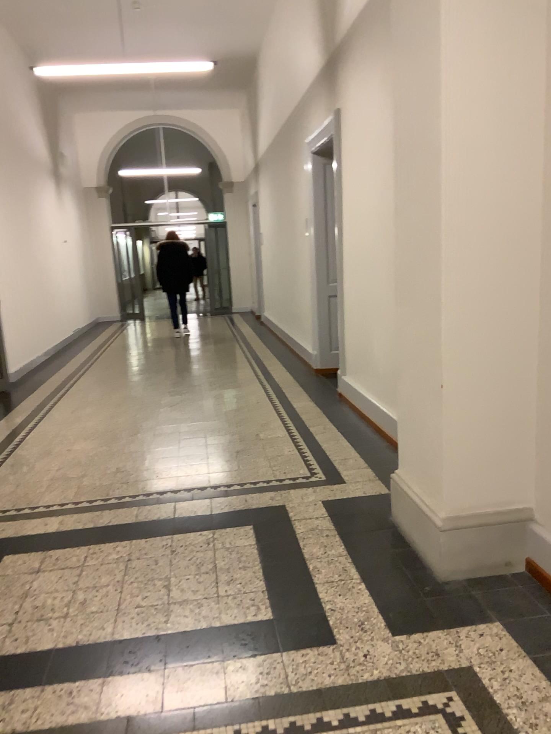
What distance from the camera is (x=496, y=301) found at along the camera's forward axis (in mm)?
2377

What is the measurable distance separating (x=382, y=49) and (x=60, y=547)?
137 inches

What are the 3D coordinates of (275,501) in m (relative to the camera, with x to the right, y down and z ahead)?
(0.01, 0.79, 3.37)

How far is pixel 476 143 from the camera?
2.26 metres

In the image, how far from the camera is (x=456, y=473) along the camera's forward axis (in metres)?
2.47

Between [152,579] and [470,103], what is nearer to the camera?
[470,103]

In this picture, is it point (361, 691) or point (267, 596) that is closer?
point (361, 691)

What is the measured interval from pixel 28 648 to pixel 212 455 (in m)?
2.04

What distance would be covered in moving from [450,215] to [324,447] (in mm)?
2252

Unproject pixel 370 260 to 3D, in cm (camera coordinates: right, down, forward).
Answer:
(73, -75, 462)

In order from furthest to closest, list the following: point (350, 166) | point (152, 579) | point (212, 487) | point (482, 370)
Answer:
point (350, 166), point (212, 487), point (152, 579), point (482, 370)

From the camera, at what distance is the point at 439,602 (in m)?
2.35

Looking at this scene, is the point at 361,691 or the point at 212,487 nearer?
the point at 361,691

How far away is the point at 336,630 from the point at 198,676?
0.52 m

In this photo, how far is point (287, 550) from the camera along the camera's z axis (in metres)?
2.82

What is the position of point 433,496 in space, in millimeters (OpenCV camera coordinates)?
(676, 583, 2584)

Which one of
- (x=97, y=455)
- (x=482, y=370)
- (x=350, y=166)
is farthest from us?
(x=350, y=166)

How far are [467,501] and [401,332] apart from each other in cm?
80

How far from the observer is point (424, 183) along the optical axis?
8.09 feet

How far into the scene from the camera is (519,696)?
1.85m

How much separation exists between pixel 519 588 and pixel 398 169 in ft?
5.85

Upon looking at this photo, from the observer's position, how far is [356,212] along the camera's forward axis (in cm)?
471

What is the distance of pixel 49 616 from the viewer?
2400mm
